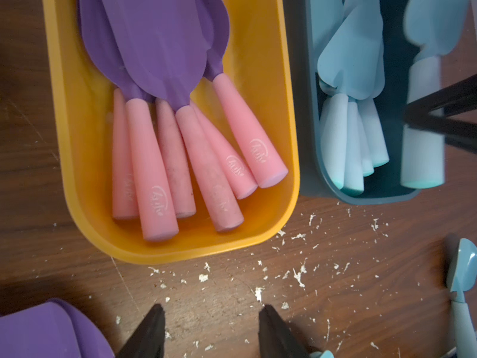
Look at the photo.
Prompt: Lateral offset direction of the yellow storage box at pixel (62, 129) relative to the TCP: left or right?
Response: The yellow storage box at pixel (62, 129) lies to the gripper's left.

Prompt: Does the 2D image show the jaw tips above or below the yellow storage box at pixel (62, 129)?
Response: In the 2D image, the jaw tips are below the yellow storage box at pixel (62, 129).

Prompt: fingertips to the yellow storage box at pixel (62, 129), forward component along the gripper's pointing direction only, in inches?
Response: Counting only the direction the gripper points, the yellow storage box at pixel (62, 129) is ahead of the jaw tips by 2.2 in.

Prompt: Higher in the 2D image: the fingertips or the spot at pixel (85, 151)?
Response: In the 2D image, the spot at pixel (85, 151) appears higher than the fingertips.

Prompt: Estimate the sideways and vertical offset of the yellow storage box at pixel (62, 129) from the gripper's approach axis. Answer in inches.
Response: To line the gripper up with the yellow storage box at pixel (62, 129) in its own frame, it should move 3.4 in left and 2.5 in up.

